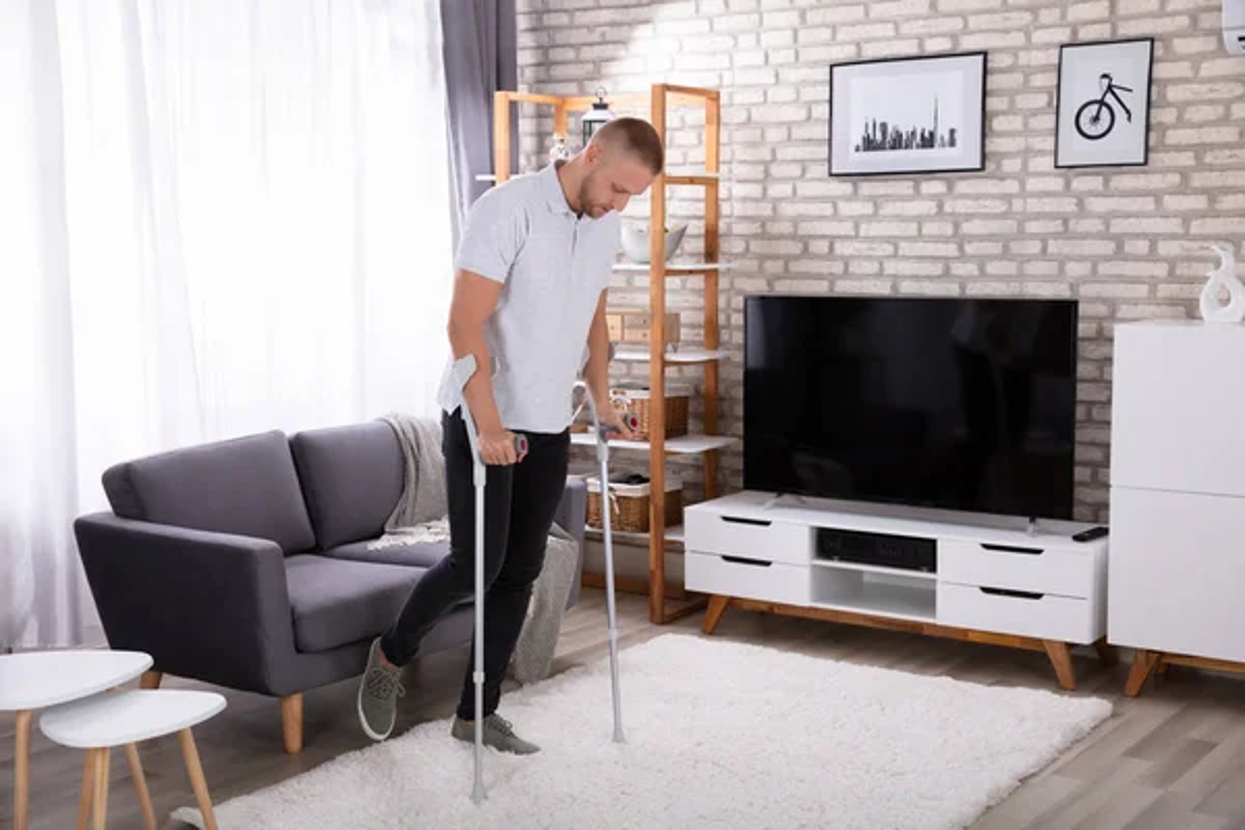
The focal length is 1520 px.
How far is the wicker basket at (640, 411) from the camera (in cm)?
562.9
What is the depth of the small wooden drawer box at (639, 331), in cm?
556.2
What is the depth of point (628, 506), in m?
5.68
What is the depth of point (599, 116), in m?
5.66
